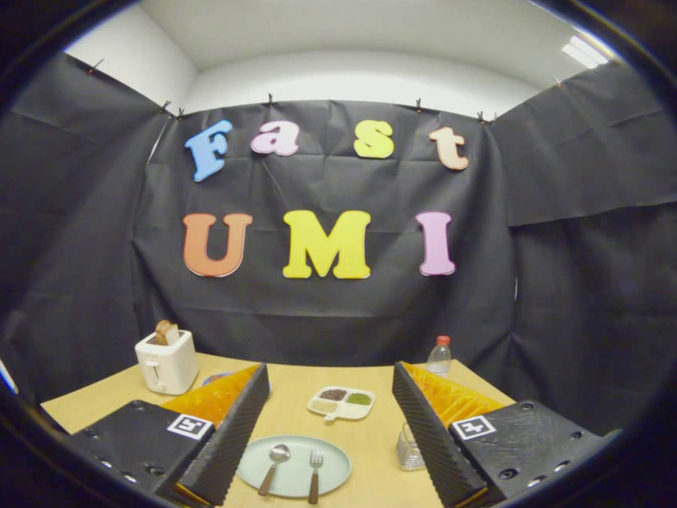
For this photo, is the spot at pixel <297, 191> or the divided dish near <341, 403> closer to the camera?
The divided dish near <341, 403>
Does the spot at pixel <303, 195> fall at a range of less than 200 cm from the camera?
Yes
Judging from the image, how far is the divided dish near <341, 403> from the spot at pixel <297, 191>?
About 92.3 cm
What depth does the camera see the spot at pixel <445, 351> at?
About 52.4 cm
